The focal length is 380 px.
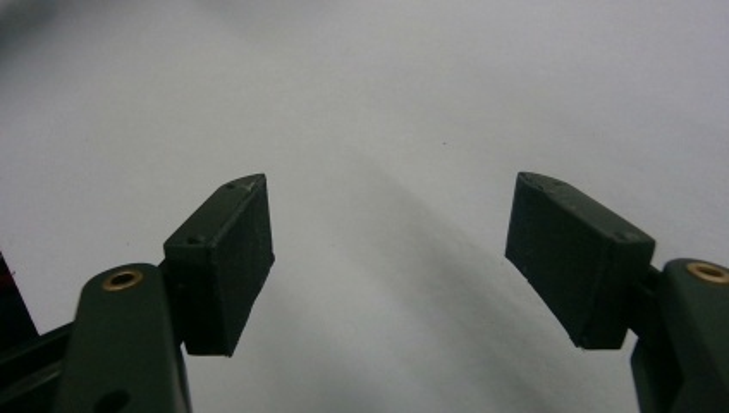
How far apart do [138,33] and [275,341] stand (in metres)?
0.240

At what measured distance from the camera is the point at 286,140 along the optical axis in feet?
0.618

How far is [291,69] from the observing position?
0.688ft

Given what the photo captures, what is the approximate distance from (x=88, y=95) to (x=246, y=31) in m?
0.112

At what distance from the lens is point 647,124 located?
0.498ft

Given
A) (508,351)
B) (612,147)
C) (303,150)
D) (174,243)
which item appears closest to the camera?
(174,243)

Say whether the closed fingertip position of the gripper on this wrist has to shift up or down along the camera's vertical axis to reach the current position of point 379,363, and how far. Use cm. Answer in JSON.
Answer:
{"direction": "down", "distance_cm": 5.0}

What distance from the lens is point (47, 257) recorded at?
189 millimetres

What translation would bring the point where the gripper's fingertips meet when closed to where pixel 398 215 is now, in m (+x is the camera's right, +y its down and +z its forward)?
(0.006, -0.002, 0.045)

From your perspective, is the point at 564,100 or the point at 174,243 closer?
the point at 174,243

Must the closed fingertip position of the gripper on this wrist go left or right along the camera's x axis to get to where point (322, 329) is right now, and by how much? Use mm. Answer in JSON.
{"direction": "left", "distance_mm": 25}

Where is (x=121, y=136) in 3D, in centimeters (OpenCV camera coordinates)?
(-14.1, -4.0, 21.6)

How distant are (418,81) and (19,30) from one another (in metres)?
0.326

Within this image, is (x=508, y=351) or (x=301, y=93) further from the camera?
(x=301, y=93)

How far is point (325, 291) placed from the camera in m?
0.150

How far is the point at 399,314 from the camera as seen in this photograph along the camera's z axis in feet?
0.459

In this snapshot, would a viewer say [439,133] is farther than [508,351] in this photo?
Yes

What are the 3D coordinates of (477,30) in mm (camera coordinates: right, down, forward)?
(59, -92, 194)

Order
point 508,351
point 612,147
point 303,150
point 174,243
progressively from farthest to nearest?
point 303,150, point 612,147, point 508,351, point 174,243

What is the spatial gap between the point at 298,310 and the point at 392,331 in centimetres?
3.9

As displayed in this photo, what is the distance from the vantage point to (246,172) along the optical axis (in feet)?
0.606

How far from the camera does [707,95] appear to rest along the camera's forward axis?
0.152 meters

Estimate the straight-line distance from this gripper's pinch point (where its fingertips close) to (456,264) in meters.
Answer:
0.044

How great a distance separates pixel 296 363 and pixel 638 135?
16.3 centimetres

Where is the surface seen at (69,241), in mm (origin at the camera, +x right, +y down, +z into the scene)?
(-151, 18, 190)

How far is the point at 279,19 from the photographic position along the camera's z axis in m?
0.232

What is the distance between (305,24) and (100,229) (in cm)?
16.0
